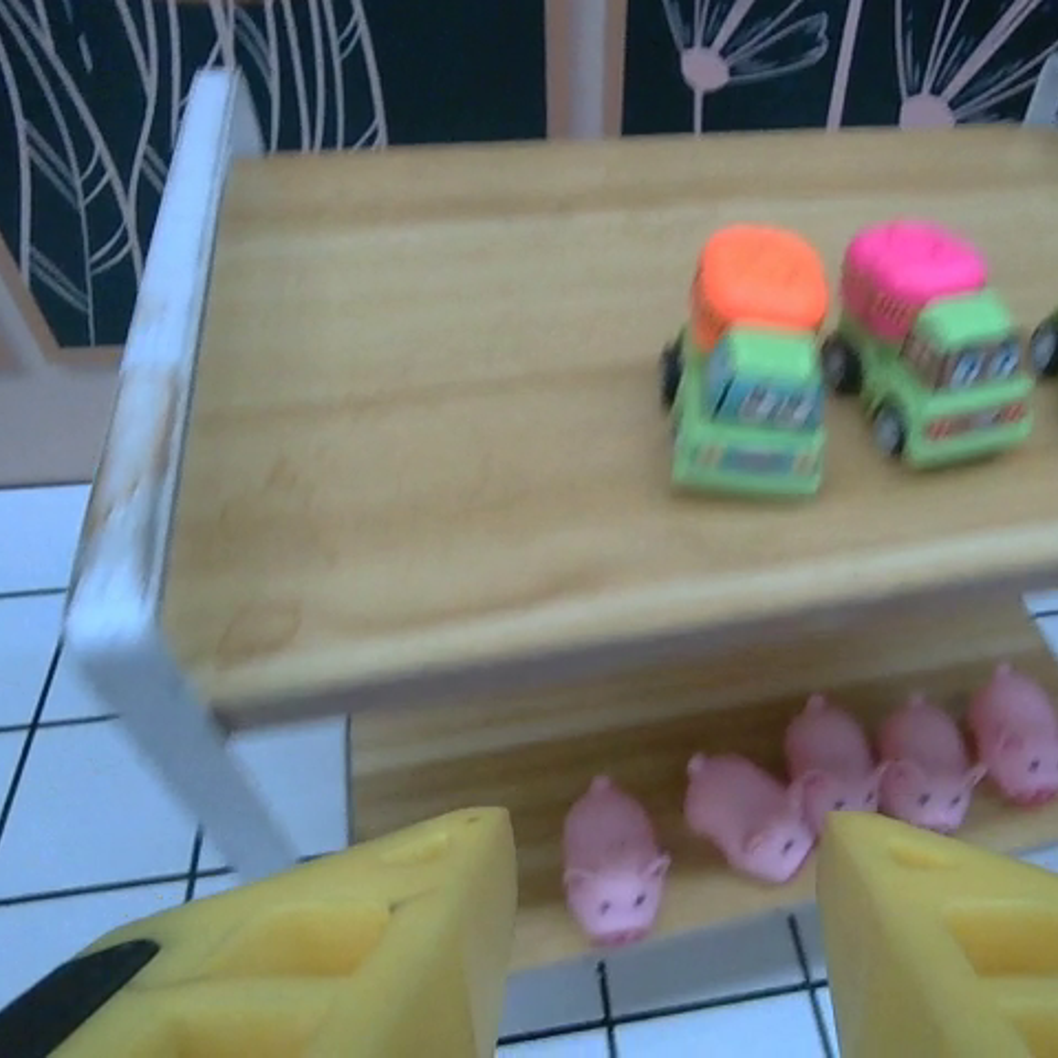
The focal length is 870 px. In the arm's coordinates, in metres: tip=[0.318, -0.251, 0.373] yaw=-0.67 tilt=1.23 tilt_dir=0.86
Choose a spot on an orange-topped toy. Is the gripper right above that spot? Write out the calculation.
Orange-topped toy: at (741, 386)
Going straight down, the gripper lands at: (639, 952)
Offset right in the picture ≈ 0.015 m
Offset up in the picture ≈ 0.092 m
Picture right, in the arm's axes = (cos(yaw), sin(yaw)) = (cos(-0.67), sin(-0.67)) = (0.784, -0.621)
Picture up, in the arm's axes = (-sin(yaw), cos(yaw)) = (0.621, 0.784)
Move = offset right × picture right + offset up × picture up = 0.015 × (0.784, -0.621) + 0.092 × (0.621, 0.784) = (0.069, 0.063) m
New position = tip + move = (0.318, -0.251) + (0.069, 0.063) = (0.387, -0.188) m
Distance to move = √(0.069² + 0.063²) = 0.093 m
Lined up (within 0.02 m)? 0.093 ≥ 0.02, so no
